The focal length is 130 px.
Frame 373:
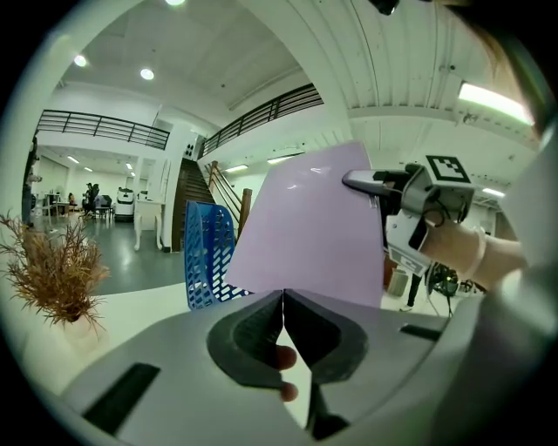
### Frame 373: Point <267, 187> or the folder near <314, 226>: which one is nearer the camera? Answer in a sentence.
When point <267, 187> and the folder near <314, 226> are compared by distance to the camera, the closer is the folder near <314, 226>.

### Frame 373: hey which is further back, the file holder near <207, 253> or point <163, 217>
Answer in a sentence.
Of the file holder near <207, 253> and point <163, 217>, the more remote from the camera is point <163, 217>.

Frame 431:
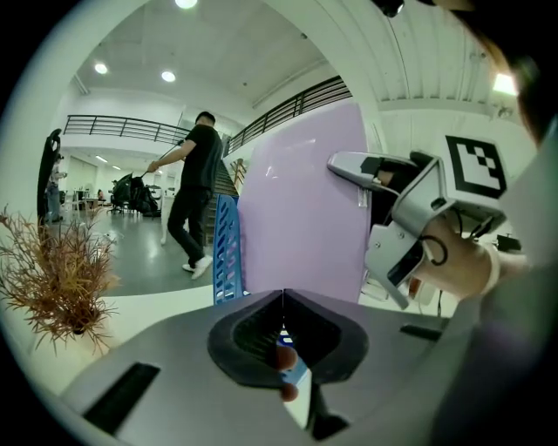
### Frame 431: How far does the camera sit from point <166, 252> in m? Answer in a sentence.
The range from the camera to point <166, 252> is 1.510 m.

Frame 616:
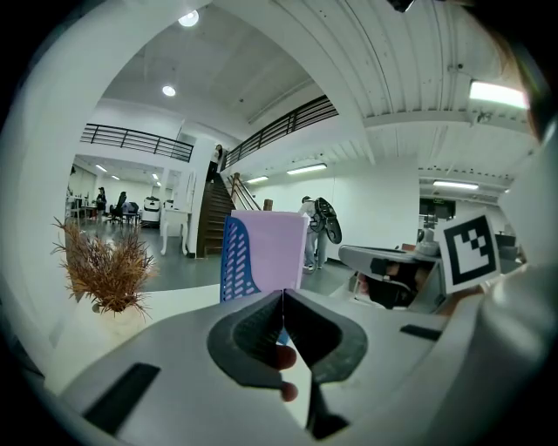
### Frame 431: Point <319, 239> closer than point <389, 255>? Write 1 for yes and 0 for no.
0

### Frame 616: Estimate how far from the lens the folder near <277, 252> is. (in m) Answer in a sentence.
The camera is separated from the folder near <277, 252> by 0.286 m.

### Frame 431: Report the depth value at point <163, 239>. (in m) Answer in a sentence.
From where the picture was taken, point <163, 239> is about 1.663 m away.

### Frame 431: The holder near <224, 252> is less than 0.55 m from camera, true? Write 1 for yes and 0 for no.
1

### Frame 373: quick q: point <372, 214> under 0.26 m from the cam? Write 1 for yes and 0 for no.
1

